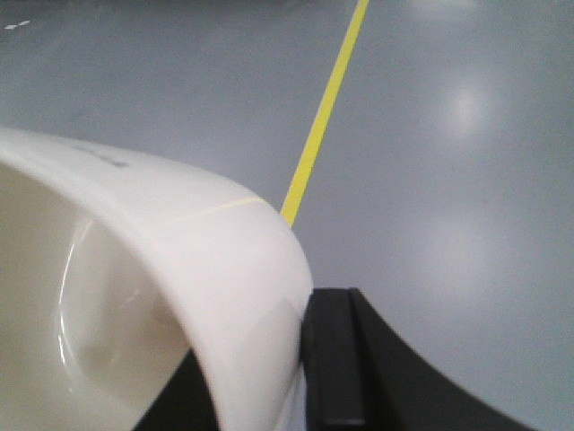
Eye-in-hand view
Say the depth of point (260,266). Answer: I'd say 11.8 centimetres.
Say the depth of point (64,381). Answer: I'd say 17.8 centimetres.
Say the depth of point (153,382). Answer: I'd say 17.9 centimetres.
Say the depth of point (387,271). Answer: I'd say 126.0 centimetres.
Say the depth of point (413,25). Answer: I'd say 215.7 centimetres.
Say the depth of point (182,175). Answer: I'd say 12.8 centimetres.
